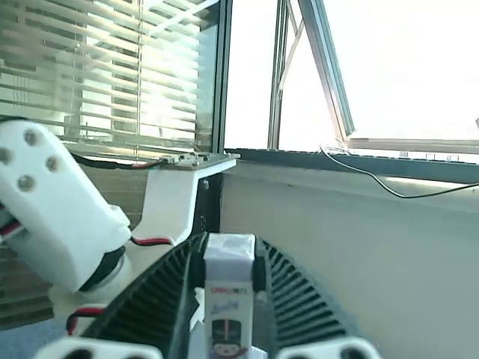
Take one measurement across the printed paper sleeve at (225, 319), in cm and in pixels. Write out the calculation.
Physical size ≈ 1.7 cm
Opposite edges: (205, 319), (251, 320)
Size in the image = √((251 - 205)² + (320 - 319)²) = 46 px
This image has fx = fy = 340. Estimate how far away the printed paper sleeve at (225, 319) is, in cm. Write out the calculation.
Distance = focal length · physical size / size in the image = 340 · 1.7 / 46 = 12.6 cm
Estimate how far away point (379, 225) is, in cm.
48.5
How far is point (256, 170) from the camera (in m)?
0.63
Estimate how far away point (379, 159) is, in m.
0.45
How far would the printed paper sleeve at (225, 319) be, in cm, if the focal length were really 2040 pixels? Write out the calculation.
Distance = focal length · physical size / size in the image = 2040 · 1.7 / 46 = 75.4 cm
